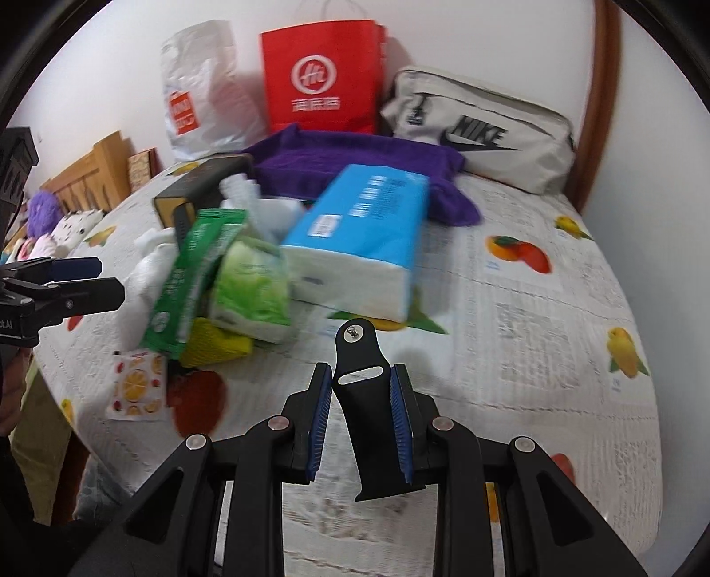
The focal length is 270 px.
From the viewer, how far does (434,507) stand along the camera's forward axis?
0.116 meters

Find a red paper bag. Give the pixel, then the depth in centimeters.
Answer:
(320, 76), 37.9 centimeters

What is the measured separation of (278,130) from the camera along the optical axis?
1.598ft

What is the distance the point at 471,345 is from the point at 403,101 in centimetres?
45.2

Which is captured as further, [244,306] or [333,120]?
[333,120]

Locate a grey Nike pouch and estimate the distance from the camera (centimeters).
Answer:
(479, 129), 35.7 centimeters

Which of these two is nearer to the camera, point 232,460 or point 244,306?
point 232,460

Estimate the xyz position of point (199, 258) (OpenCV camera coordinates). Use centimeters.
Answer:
(-12.0, -3.2, 17.5)

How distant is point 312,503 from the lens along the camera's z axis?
0.117m

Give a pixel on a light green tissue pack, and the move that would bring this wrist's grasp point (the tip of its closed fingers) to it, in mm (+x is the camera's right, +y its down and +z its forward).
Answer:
(251, 284), offset (-74, -48, 42)

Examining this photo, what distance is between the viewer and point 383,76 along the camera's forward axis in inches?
16.55

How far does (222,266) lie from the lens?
17.2cm

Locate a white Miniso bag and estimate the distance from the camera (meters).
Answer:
(204,93), 0.347 meters

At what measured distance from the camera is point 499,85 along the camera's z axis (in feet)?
1.093

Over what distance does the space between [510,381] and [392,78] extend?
603 mm

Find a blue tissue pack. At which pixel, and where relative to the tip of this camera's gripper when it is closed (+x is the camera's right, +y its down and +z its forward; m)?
(360, 235), offset (-0.002, -0.080, 0.049)

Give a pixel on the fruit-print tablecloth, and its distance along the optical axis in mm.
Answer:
[533,311], 211 mm

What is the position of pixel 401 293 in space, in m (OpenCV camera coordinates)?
(0.027, -0.006, 0.179)

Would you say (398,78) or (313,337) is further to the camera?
(398,78)

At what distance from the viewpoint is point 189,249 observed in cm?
18.3

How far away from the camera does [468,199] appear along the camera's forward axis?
29.3cm

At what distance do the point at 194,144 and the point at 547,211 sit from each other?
0.702m

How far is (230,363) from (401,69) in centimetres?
53.8
